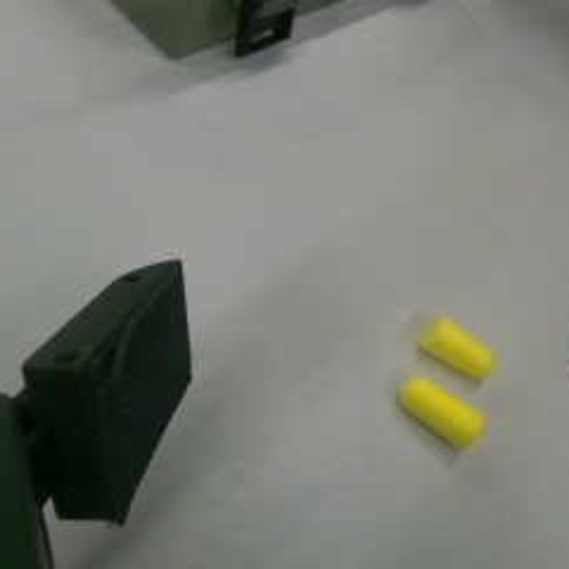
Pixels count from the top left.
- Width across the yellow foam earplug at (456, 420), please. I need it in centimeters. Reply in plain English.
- The real width of the yellow foam earplug at (456, 420) is roughly 1.1 centimeters.
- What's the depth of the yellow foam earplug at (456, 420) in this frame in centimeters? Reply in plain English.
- Seen from the camera, the yellow foam earplug at (456, 420) lies at a depth of 15.0 centimeters.
